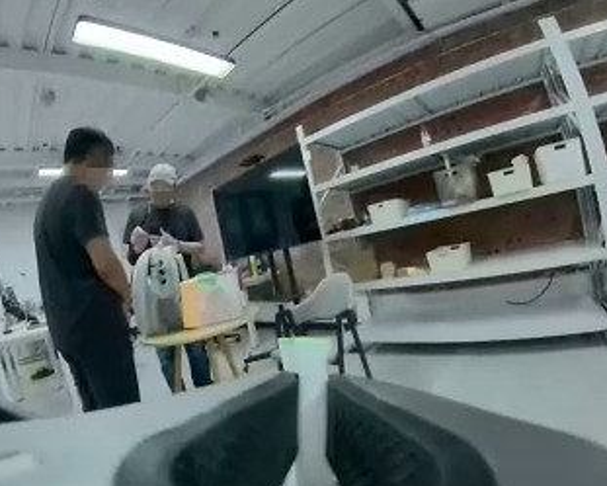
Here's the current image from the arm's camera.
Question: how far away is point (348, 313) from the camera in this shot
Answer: Point (348, 313) sits about 1444 millimetres away.

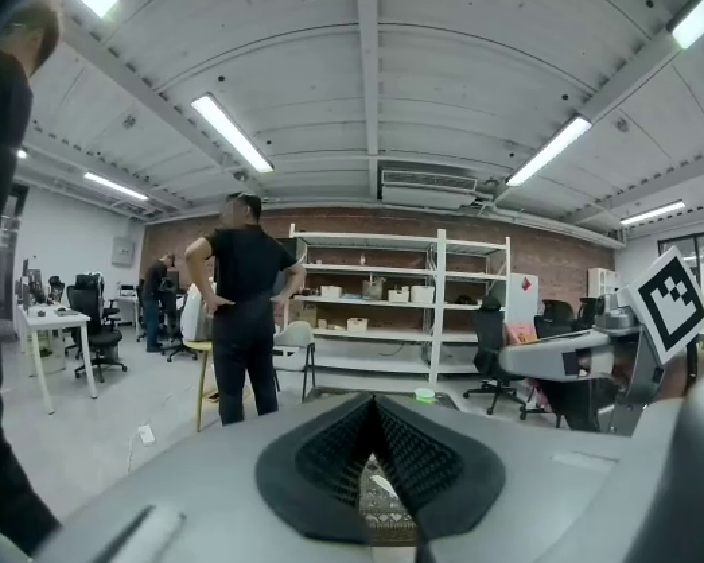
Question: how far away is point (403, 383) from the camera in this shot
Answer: Point (403, 383) sits about 2333 millimetres away.

